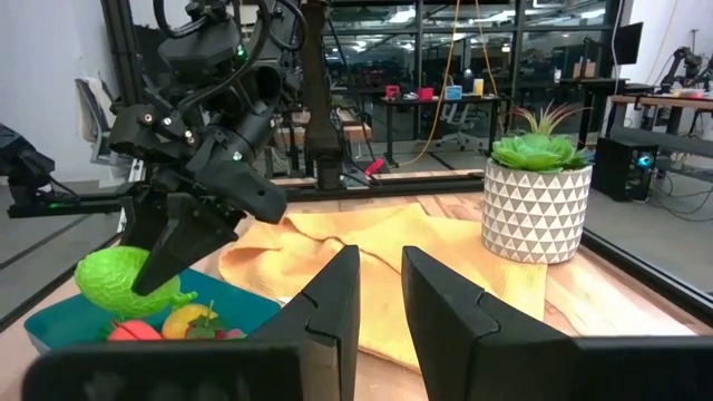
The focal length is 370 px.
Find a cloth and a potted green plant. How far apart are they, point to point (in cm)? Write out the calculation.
Cloth: at (273, 261), depth ≈ 48.5 cm
Potted green plant: at (538, 172), depth ≈ 43.7 cm
Offset in the image plane ≈ 35.0 cm
Depth offset = 48.5 - 43.7 = 4.8 cm
Total distance = sqrt(offset in the image plane^2 + depth offset^2) = sqrt(35.0^2 + 4.8^2) = 35.3 cm
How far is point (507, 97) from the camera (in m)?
4.571
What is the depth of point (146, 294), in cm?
25.9
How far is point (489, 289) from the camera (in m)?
0.412
